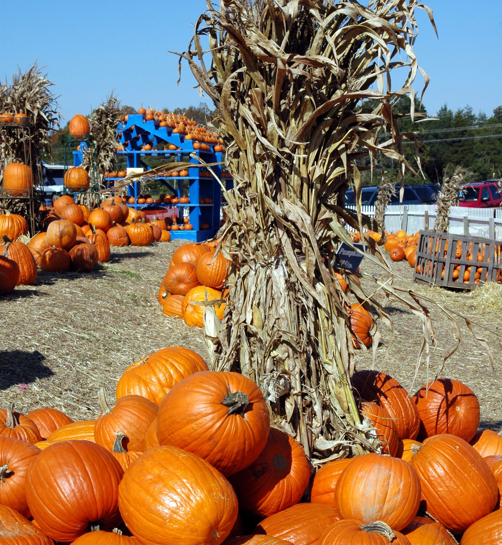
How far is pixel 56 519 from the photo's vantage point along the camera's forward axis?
1998 millimetres

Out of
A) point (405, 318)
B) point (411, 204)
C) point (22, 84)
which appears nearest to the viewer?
point (405, 318)

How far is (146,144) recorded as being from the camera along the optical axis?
17359 mm

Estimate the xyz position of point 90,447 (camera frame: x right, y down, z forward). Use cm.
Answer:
(-68, 74, 218)

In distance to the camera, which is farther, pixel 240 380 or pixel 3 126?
pixel 3 126

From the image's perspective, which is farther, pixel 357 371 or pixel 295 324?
pixel 357 371

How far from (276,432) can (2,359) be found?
3529 mm

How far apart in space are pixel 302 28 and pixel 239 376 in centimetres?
183

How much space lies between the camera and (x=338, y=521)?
6.77ft

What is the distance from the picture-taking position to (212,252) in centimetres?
710

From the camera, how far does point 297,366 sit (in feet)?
8.73

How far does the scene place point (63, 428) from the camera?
2775 mm

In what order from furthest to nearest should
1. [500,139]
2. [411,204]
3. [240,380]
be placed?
[500,139] > [411,204] > [240,380]

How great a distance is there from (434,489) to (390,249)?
1440cm

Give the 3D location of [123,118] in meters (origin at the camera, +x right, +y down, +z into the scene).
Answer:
(-4.08, -4.95, 16.59)

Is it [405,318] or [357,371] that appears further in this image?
[405,318]

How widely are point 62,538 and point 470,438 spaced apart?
97.5 inches

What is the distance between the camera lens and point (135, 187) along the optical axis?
1711cm

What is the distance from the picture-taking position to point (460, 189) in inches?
682

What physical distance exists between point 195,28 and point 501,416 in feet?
13.2

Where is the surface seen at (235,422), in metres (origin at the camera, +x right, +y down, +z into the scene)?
(-0.06, 0.61, 2.10)

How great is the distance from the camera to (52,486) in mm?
2025

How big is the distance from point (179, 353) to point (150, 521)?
1604 mm
